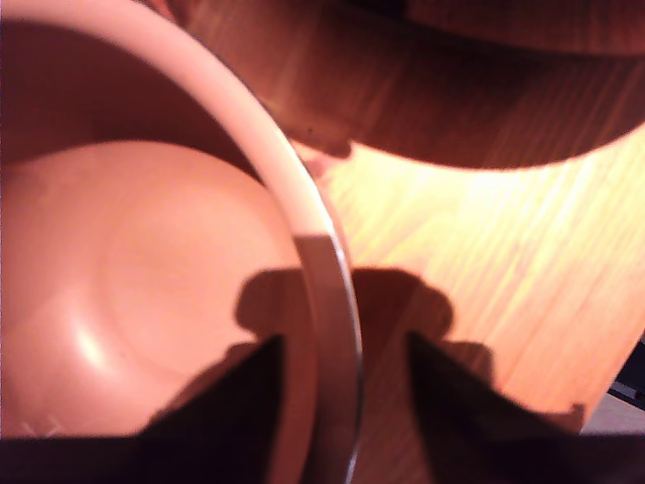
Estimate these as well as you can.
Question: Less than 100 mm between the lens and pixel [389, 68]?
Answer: no

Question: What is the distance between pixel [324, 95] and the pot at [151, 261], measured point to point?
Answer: 109 mm

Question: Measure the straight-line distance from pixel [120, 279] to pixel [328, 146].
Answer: 113 mm

